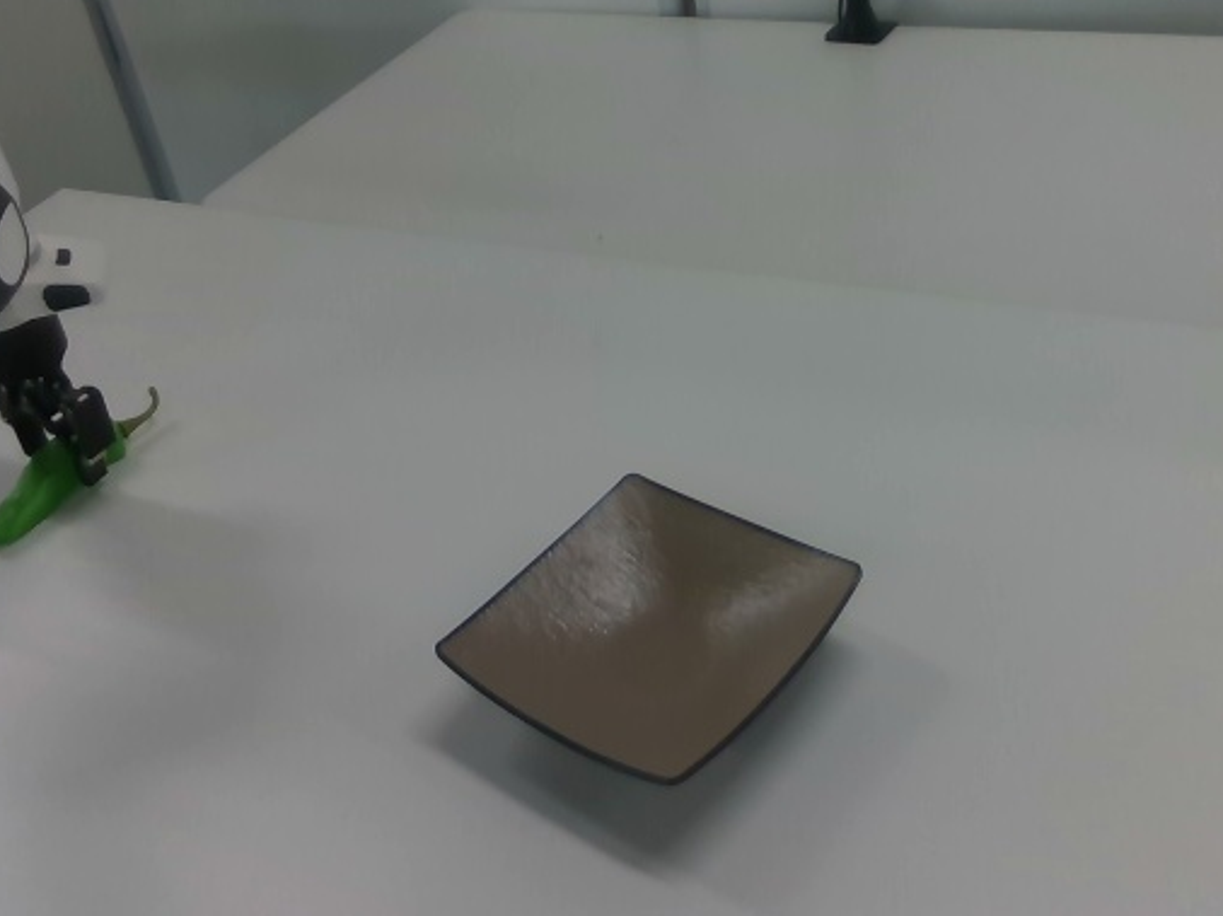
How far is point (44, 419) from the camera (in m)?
1.190
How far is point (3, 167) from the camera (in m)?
1.080
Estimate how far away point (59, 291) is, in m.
1.122
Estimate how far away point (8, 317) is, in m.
1.116
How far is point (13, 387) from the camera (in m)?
1.201
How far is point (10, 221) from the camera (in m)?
1.037
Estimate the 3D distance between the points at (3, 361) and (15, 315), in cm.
4.7
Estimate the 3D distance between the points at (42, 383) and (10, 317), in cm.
7.5
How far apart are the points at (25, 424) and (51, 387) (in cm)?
10.6
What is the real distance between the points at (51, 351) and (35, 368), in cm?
1.9
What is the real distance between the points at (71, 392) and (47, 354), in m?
0.036
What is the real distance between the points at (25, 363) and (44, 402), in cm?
4.7
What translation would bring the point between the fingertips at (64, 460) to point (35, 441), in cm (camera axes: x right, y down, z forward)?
-3.1, -1.6, 1.4
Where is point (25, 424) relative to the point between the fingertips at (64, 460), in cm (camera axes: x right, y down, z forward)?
-3.3, -3.1, -0.1
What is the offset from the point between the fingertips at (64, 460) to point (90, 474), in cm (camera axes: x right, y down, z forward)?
3.5, 1.0, -3.0
